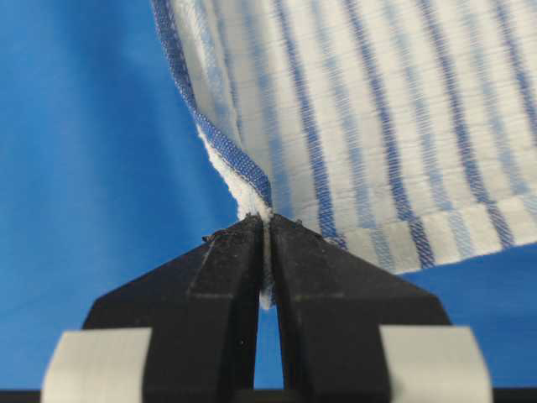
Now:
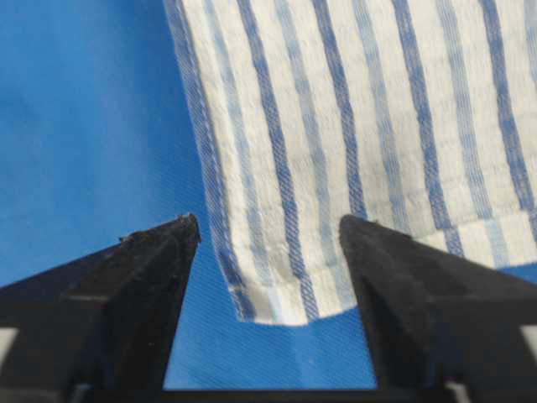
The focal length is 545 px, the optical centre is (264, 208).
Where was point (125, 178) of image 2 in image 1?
[79, 196]
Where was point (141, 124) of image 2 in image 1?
[94, 149]
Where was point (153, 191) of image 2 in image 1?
[104, 207]
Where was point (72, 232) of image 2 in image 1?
[30, 245]
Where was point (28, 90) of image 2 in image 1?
out of view
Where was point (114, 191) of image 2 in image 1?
[69, 207]
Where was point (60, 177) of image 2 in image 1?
[22, 196]
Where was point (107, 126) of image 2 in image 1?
[65, 150]
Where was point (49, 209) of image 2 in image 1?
[11, 225]
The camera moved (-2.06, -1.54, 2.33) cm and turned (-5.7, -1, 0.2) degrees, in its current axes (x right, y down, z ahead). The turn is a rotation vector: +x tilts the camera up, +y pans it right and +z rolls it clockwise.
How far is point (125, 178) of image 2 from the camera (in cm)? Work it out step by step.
In image 1: (79, 196)
Lens distortion: small
Corrected for the turn = (79, 196) rotated by (5.7, 1, -0.2) degrees = (88, 142)
Disparity in x = 88 - 125 = -37 px
Pixels from centre = 88 - 264 = -176 px
Depth = (focal length * move right - pixels from centre * move ahead) / disparity = (545 * (-2.06) - (-176) * 2.33) / (-37) = (-1122.7 - (-410.08)) / (-37) = -712.62 / (-37) = 19.3 cm
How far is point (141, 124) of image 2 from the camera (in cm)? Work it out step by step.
In image 1: (94, 149)
Lens distortion: small
Corrected for the turn = (94, 149) rotated by (5.7, 1, -0.2) degrees = (101, 94)
Disparity in x = 101 - 141 = -40 px
Pixels from centre = 101 - 264 = -163 px
Depth = (focal length * move right - pixels from centre * move ahead) / disparity = (545 * (-2.06) - (-163) * 2.33) / (-40) = (-1122.7 - (-379.79)) / (-40) = -742.91 / (-40) = 18.6 cm
